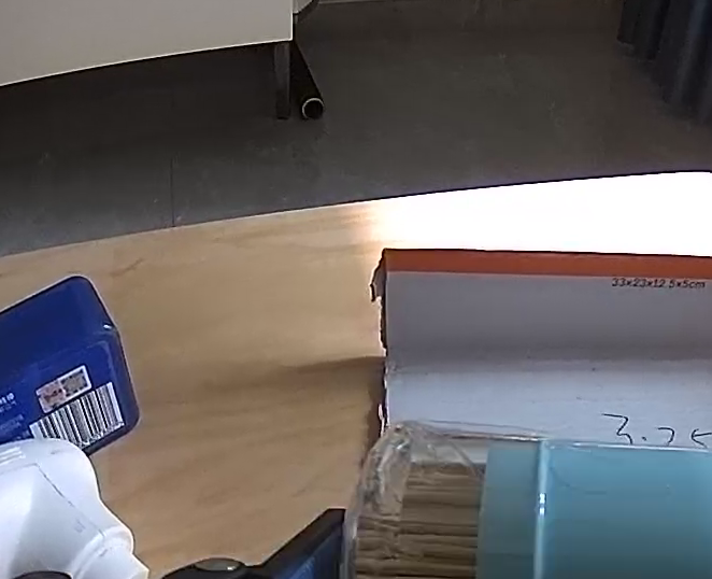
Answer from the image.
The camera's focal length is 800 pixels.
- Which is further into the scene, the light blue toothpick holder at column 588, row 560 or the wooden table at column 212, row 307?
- The wooden table
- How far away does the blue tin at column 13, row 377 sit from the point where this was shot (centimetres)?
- 26.1 cm
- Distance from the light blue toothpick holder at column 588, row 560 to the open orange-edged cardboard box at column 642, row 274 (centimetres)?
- 22.3 cm
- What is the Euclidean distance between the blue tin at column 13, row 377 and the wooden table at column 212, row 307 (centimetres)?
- 11.8 cm
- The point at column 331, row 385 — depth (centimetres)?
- 32.3 cm
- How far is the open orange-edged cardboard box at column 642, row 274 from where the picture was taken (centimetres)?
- 30.7 cm
